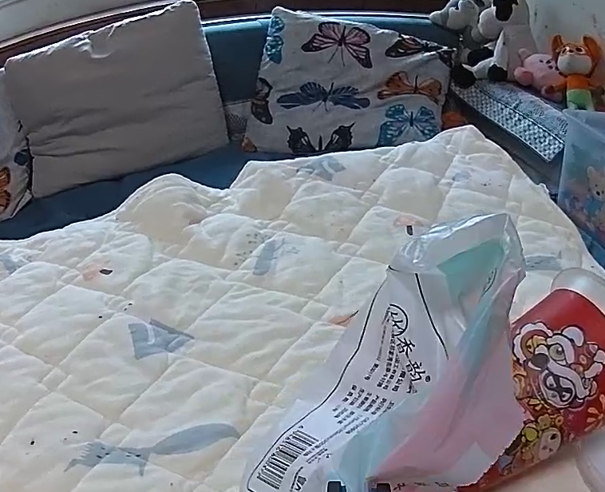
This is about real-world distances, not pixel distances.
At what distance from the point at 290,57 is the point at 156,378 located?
4.211 ft

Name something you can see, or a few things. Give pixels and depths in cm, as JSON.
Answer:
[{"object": "barcode", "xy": [286, 462], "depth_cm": 12.9}]

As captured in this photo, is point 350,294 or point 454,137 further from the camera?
point 454,137

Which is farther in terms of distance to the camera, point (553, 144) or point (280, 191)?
point (553, 144)

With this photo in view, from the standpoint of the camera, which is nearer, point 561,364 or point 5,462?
point 561,364

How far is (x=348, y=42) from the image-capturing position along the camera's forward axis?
141.3cm

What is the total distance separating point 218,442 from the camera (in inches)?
9.98

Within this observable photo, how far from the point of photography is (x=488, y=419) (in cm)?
12.4

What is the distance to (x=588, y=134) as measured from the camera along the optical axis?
939 millimetres

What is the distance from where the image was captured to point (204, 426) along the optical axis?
26.3 cm

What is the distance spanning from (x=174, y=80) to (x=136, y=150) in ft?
0.74

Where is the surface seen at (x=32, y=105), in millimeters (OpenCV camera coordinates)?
(-785, -460, 1257)

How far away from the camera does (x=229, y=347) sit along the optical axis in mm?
315

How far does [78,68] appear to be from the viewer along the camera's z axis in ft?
4.08

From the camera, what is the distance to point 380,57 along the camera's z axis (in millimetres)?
1433

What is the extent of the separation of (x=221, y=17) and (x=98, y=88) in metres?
0.59

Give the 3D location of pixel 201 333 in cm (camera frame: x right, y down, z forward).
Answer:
(-6.9, 5.7, 32.8)

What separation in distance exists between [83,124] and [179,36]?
0.36 meters
